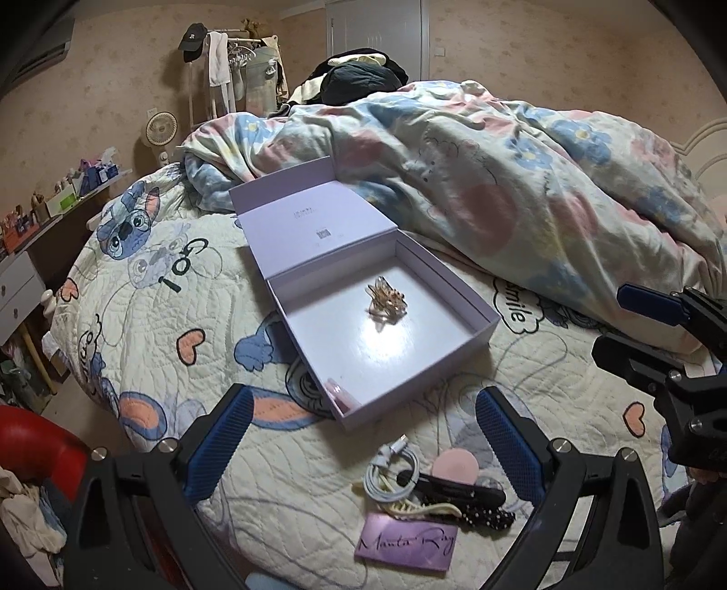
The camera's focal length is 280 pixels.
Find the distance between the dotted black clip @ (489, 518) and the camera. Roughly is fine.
8 in
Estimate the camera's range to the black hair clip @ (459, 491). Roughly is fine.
8 in
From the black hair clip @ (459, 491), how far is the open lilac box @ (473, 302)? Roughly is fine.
9 in
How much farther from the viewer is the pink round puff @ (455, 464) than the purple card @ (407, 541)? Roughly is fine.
2 in
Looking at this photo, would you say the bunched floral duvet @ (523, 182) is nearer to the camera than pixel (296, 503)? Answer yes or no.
No
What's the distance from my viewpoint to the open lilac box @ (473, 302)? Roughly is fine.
14 in
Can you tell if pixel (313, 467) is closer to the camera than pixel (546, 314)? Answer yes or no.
Yes
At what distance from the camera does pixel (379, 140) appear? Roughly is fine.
19 in
